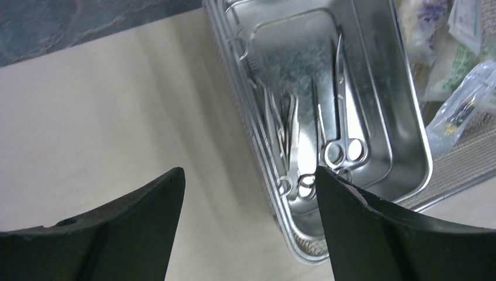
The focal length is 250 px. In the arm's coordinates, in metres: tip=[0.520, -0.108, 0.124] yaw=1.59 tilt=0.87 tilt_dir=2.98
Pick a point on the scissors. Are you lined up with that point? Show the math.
Scissors: pixel (341, 116)
Where the gripper would land if it went straight down: (227, 157)
Gap right in the picture ≈ 0.124 m
Gap up in the picture ≈ 0.041 m
Picture right, in the arm's axes = (cos(yaw), sin(yaw)) = (cos(1.59), sin(1.59)) = (-0.019, 1.000)
Picture up, in the arm's axes = (-sin(yaw), cos(yaw)) = (-1.000, -0.019)
Move = gap right * picture right + gap up * picture up = 0.124 * (-0.019, 1.000) + 0.041 * (-1.000, -0.019) = (-0.043, 0.123) m
New position = tip + move = (0.520, -0.108) + (-0.043, 0.123) = (0.477, 0.015) m
Length of the move = sqrt((-0.043)^2 + 0.123^2) = 0.130 m
Lined up (within 0.02 m)? 0.130 >= 0.02, so no
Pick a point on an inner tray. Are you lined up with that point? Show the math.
Inner tray: pixel (292, 58)
Where the gripper would land if it went straight down: (227, 157)
Gap right in the picture ≈ 0.068 m
Gap up in the picture ≈ 0.100 m
Picture right, in the arm's axes = (cos(yaw), sin(yaw)) = (cos(1.59), sin(1.59)) = (-0.019, 1.000)
Picture up, in the arm's axes = (-sin(yaw), cos(yaw)) = (-1.000, -0.019)
Move = gap right * picture right + gap up * picture up = 0.068 * (-0.019, 1.000) + 0.100 * (-1.000, -0.019) = (-0.101, 0.066) m
New position = tip + move = (0.520, -0.108) + (-0.101, 0.066) = (0.419, -0.042) m
Length of the move = sqrt((-0.101)^2 + 0.066^2) = 0.121 m
Lined up (within 0.02 m)? 0.121 >= 0.02, so no
